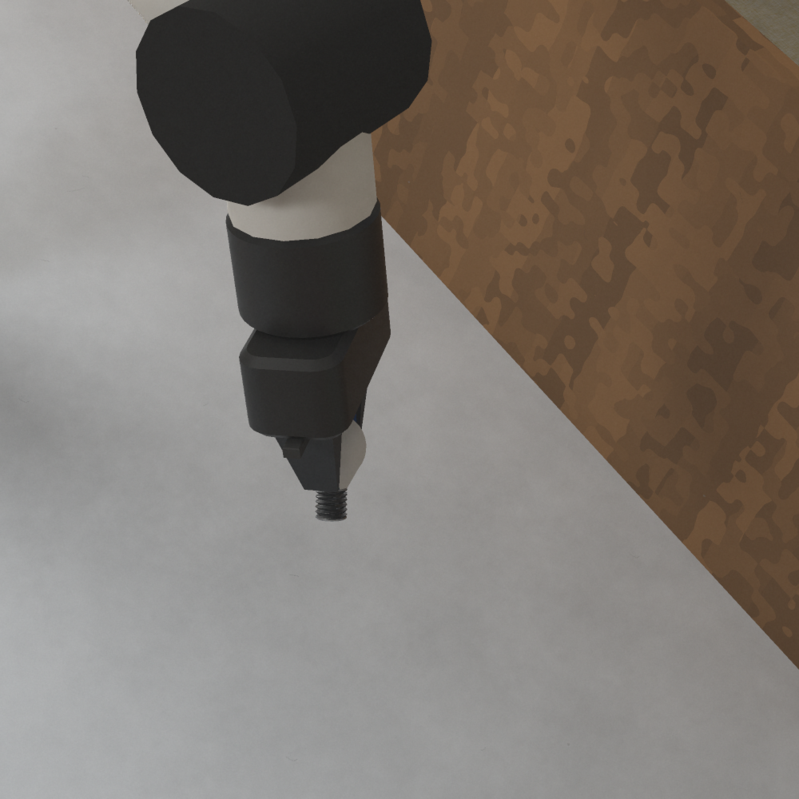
<question>For this image, determine the depth of the surface at (612, 653).</question>
<answer>111 cm</answer>
<question>Can you tell if the surface at (432, 551) is closer to the camera than the surface at (750, 10)?</question>
<answer>yep</answer>
<question>Is the camera more than 300 cm away from the surface at (94, 29)?</question>
<answer>nope</answer>
<question>In this photo, does the surface at (1, 482) lie less than 200 cm from the point the shot was taken from?</question>
<answer>yep</answer>
<question>Figure out the depth difference between the surface at (318, 598) and the closer surface at (296, 13)</question>
<answer>37 cm</answer>
<question>how far between the surface at (94, 29) and the surface at (296, 13)</question>
<answer>72 cm</answer>
